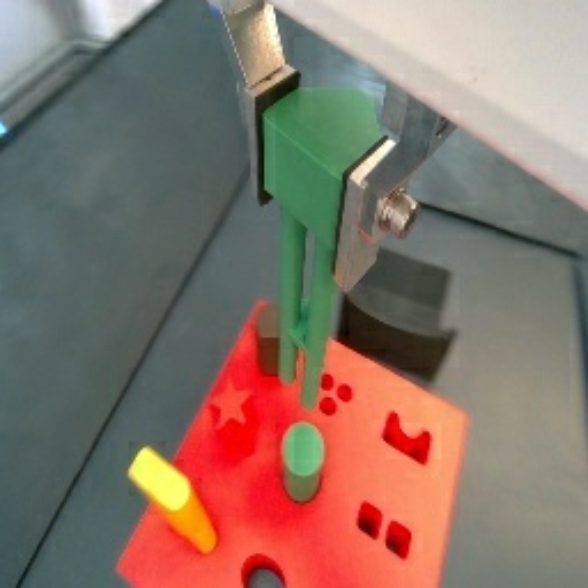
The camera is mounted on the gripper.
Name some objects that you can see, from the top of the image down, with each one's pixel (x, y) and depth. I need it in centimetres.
1. brown hexagonal peg: [267, 325], 33.1 cm
2. red star block: [235, 421], 28.8 cm
3. green cylinder: [302, 449], 27.6 cm
4. yellow peg: [157, 478], 21.6 cm
5. red board with holes: [380, 517], 30.3 cm

